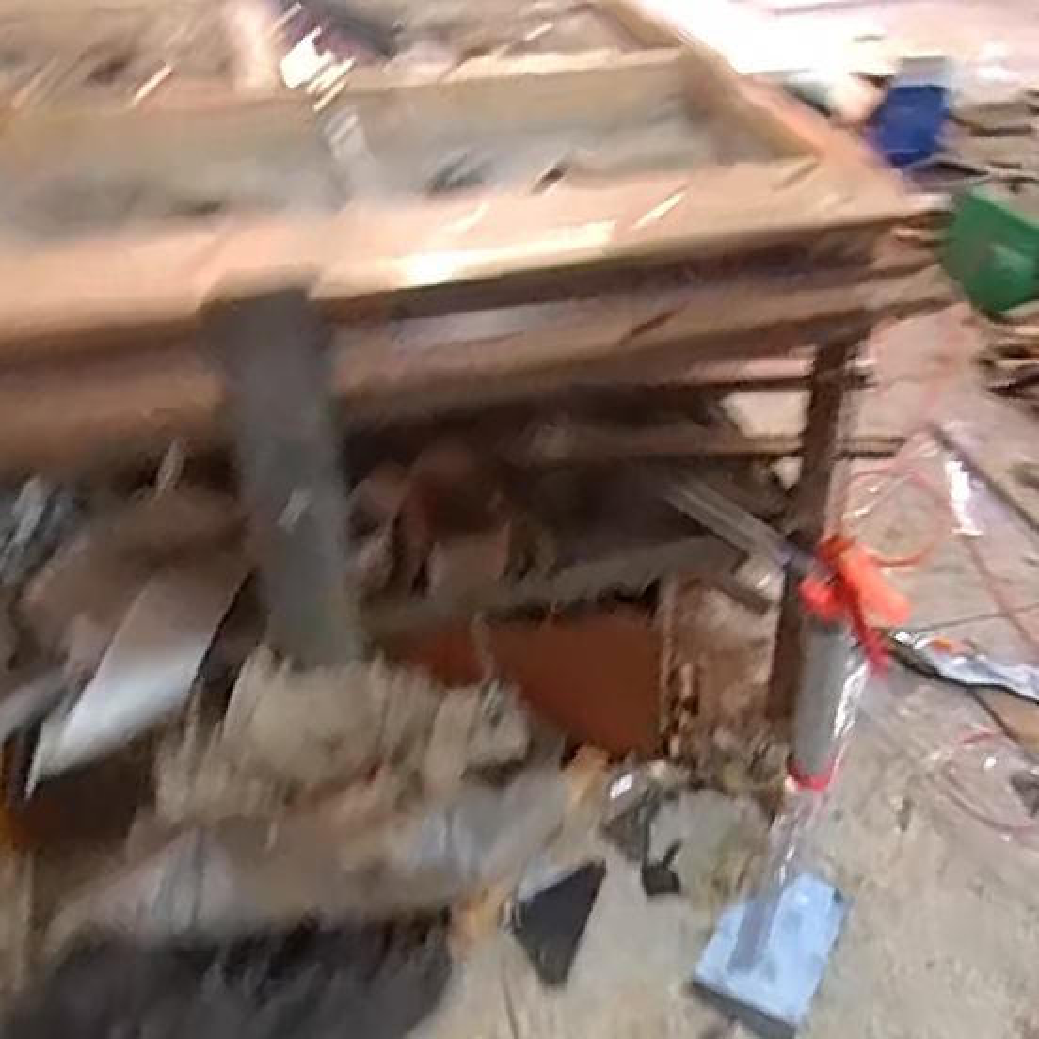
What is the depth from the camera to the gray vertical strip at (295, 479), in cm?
90.7
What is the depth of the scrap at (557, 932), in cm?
148.2
